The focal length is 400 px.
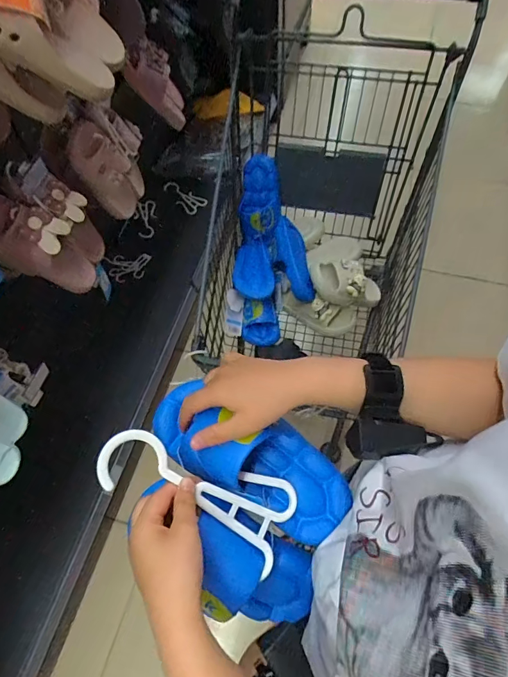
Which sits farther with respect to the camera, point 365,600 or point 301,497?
point 301,497

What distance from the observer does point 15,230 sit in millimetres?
736

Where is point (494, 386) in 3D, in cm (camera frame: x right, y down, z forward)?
(22.4, 4.5, 37.1)

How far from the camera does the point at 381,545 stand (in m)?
0.312

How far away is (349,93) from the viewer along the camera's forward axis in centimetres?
96.0

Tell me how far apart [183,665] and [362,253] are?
1056 millimetres

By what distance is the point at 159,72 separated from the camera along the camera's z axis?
3.424 ft

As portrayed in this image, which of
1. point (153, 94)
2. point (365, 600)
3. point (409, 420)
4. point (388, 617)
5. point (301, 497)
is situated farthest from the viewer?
point (153, 94)

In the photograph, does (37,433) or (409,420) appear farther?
(37,433)

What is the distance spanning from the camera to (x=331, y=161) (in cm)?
101.1

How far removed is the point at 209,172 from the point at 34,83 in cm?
119.3

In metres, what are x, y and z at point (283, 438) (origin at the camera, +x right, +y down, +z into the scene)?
(0.033, 0.110, 0.437)

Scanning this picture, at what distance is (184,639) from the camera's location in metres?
0.279

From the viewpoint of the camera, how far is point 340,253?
1145 millimetres

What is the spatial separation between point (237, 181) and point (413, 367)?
2.450 feet

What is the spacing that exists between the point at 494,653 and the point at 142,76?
127.6cm

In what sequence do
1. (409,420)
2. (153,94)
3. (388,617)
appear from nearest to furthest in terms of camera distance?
(388,617) → (409,420) → (153,94)

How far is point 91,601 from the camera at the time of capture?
1215 millimetres

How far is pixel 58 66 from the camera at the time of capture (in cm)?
55.8

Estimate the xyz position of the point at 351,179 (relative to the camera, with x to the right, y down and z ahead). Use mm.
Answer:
(255, -413, 1041)

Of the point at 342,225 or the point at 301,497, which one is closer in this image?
the point at 301,497

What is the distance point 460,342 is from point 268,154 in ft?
4.804

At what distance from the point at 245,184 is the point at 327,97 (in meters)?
0.284
